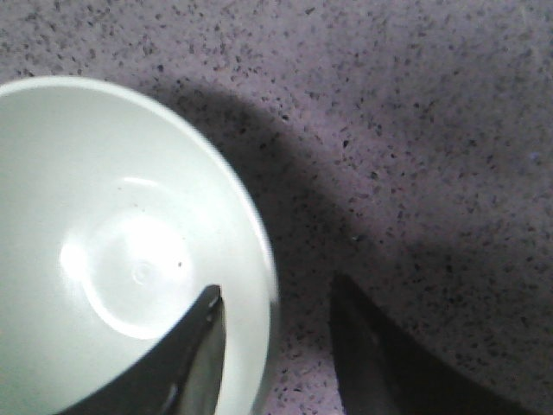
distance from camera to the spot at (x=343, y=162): 16.7 cm.
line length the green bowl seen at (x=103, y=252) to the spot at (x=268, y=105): 9.2 cm.
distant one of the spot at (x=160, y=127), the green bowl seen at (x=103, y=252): The green bowl seen at (x=103, y=252).
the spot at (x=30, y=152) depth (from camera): 15.3 cm.
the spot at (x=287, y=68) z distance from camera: 17.0 cm.
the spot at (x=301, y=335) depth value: 17.0 cm.
